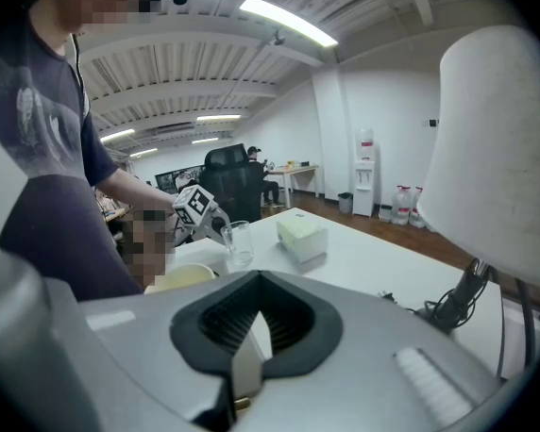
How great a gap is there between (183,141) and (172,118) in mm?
1345

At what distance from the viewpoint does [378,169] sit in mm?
1960

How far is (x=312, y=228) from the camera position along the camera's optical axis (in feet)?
1.19

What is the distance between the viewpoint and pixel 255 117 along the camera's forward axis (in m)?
3.97

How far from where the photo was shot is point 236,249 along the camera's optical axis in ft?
1.26

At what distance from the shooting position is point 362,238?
412mm

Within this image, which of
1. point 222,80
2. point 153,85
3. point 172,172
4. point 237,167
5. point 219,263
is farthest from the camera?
point 172,172

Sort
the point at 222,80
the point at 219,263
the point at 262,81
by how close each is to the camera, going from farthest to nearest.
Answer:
1. the point at 262,81
2. the point at 222,80
3. the point at 219,263

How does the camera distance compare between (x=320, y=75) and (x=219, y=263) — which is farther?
(x=320, y=75)

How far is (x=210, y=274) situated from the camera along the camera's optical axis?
0.16 meters

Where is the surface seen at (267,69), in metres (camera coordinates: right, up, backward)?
(0.003, 3.118, -2.130)

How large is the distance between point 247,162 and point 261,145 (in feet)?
12.25

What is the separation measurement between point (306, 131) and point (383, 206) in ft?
7.26

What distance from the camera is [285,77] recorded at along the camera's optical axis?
2565 millimetres

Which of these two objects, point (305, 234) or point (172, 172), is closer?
point (305, 234)

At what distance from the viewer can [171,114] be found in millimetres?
2871

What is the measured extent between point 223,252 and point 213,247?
5.3 centimetres

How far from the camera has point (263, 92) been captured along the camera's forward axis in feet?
9.12

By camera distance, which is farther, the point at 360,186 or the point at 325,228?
the point at 360,186

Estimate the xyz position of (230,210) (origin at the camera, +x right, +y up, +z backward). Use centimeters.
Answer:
(-29.3, 3.7, -103.7)

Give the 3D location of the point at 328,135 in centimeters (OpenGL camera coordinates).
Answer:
(110.6, 147.8, -231.3)

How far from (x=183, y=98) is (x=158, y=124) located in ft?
3.71

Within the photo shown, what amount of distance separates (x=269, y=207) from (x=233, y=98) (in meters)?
3.34
